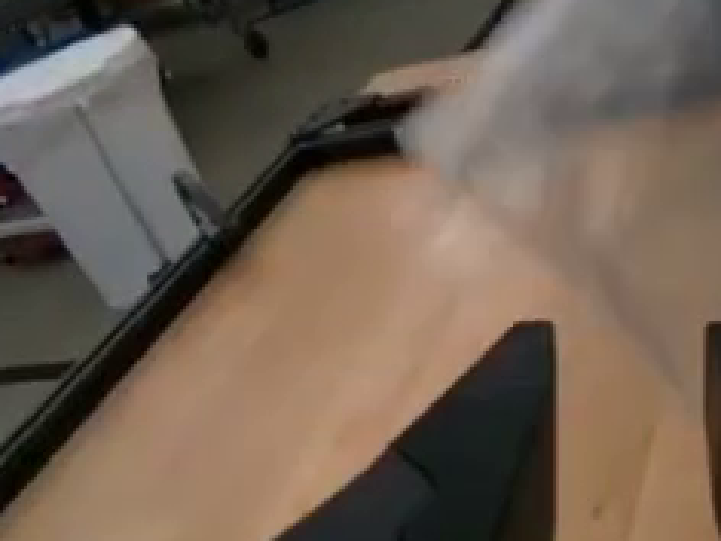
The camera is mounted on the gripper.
### quick check: point <358, 71> or point <368, 209> closer to cam?
1. point <358, 71>
2. point <368, 209>
2

### quick check: point <197, 322> or point <371, 10> closer to cam?
1. point <197, 322>
2. point <371, 10>
1

### quick check: point <288, 249> or point <371, 29> closer to cam?
1. point <288, 249>
2. point <371, 29>
1

### Where along the depth axis is point <19, 38>, counting from the camera?
1. 7.29 m
2. 3.45 m
3. 1.63 m
2

### I want to know how far point <19, 38> is from point <371, 29>.
1. 0.74 m
2. 1.21 m
2

